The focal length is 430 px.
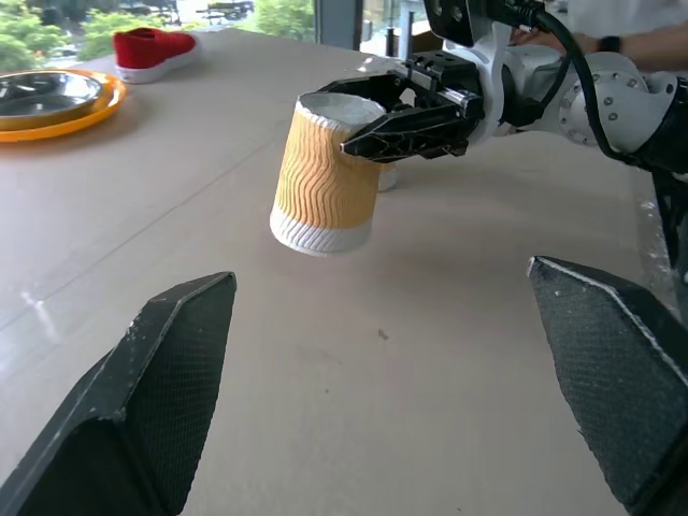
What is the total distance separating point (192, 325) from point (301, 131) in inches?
8.04

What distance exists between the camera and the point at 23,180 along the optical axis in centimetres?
39.3

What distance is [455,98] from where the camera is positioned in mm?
262

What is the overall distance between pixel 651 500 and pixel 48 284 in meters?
0.34

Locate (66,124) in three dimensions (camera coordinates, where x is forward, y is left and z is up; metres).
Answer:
(0.441, 0.293, 0.143)

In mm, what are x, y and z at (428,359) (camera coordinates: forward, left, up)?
(262, -52, -62)

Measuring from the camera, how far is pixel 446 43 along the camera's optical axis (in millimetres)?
288

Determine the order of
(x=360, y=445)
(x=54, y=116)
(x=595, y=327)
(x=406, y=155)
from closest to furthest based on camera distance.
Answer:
(x=595, y=327)
(x=360, y=445)
(x=406, y=155)
(x=54, y=116)

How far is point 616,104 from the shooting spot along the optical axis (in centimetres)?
28.7

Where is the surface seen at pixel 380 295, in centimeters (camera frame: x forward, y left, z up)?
(30.3, -2.6, -2.6)

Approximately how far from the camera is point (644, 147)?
297mm

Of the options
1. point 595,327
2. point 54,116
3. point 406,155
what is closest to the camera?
point 595,327

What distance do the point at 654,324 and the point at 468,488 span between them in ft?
0.57

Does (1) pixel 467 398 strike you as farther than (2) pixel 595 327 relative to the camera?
Yes

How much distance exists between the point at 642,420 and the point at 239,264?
28.5 centimetres

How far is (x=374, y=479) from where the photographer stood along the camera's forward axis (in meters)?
0.21

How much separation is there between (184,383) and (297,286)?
23.4 cm

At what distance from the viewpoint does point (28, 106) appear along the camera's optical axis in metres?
0.49

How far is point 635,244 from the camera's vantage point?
365mm

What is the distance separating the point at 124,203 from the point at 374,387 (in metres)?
0.28

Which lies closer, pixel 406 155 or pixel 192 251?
pixel 406 155

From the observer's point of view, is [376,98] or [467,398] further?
[376,98]

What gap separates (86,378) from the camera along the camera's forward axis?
0.06 m
